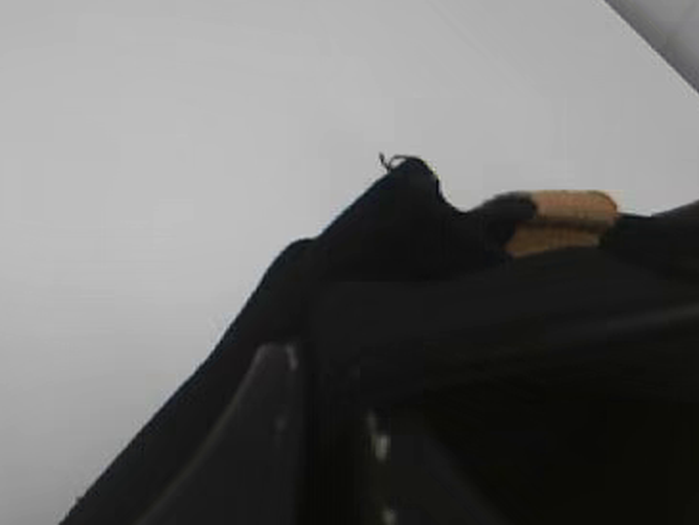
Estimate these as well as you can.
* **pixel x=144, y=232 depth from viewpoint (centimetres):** 35.7
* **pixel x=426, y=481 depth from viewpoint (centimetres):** 8.8
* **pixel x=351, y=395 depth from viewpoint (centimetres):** 10.2
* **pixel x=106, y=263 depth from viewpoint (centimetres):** 33.7
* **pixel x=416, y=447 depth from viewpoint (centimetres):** 9.3
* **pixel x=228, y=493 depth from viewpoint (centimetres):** 8.4
